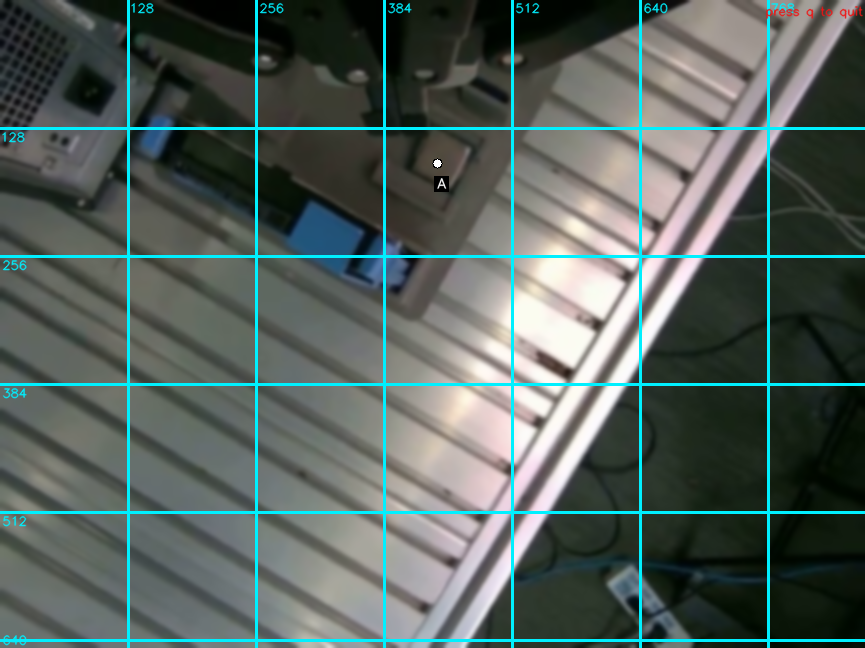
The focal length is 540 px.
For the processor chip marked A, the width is 33 mm.
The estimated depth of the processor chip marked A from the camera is 359 mm.
